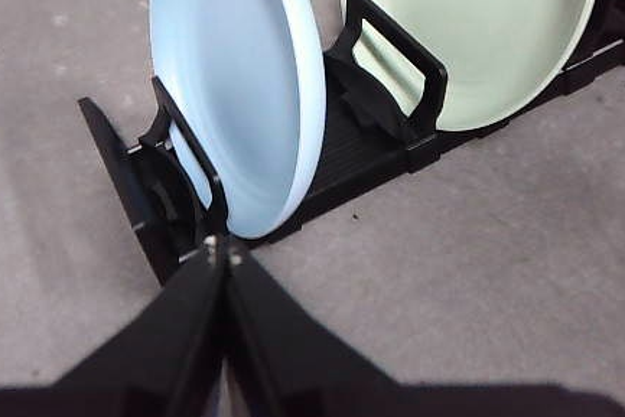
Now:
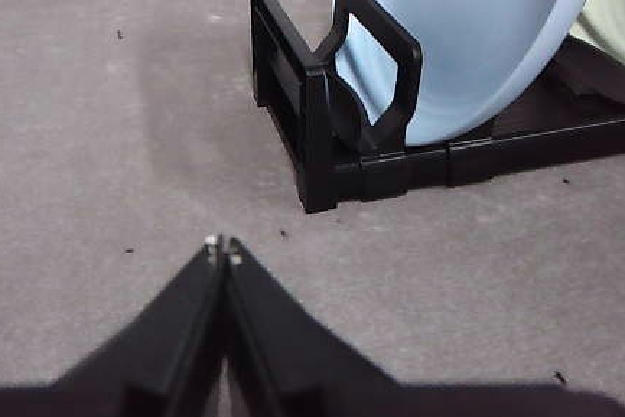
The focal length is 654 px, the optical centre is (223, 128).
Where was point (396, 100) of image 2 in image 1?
[213, 201]
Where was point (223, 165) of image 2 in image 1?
[95, 260]
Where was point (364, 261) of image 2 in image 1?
hidden
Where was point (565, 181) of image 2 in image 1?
[354, 216]
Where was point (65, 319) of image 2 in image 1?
out of view
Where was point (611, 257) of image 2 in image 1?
[383, 290]
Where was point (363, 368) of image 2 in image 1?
on the gripper
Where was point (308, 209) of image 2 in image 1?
hidden
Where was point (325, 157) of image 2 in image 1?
[168, 264]
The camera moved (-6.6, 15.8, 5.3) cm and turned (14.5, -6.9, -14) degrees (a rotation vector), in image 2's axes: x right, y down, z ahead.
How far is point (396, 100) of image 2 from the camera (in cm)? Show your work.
In image 1: (213, 201)
Lens distortion: small
With the camera's turn undone = (213, 201) rotated by (-14.5, 6.9, 14) degrees = (254, 381)
Parallax in y = 381 - 100 = 281 px
Pixels from centre = 381 - 128 = 253 px
Depth = (focal length * move down - pixels from centre * move ahead) / parallax = (654 * 15.8 - 253 * 5.3) / 281 = (10333.2 - 1340.9) / 281 = 8992.3 / 281 = 32.0 cm
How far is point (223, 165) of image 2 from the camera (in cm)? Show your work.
In image 1: (95, 260)
Lens distortion: small
With the camera's turn undone = (95, 260) rotated by (-14.5, 6.9, 14) degrees = (117, 411)
Parallax in y = 411 - 165 = 246 px
Pixels from centre = 411 - 128 = 283 px
Depth = (focal length * move down - pixels from centre * move ahead) / parallax = (654 * 15.8 - 283 * 5.3) / 246 = (10333.2 - 1499.9) / 246 = 8833.3 / 246 = 35.9 cm
